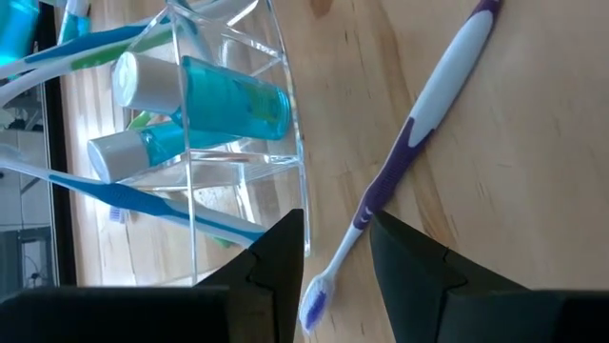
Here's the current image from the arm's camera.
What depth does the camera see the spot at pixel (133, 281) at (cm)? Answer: About 34.8 centimeters
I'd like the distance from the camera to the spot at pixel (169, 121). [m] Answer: About 0.169 meters
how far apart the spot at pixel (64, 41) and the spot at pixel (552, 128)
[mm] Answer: About 561 millimeters
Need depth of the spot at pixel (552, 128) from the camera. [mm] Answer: About 117 millimeters
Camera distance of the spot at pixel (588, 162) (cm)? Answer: About 11.1 centimeters
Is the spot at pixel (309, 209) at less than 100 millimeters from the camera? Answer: No
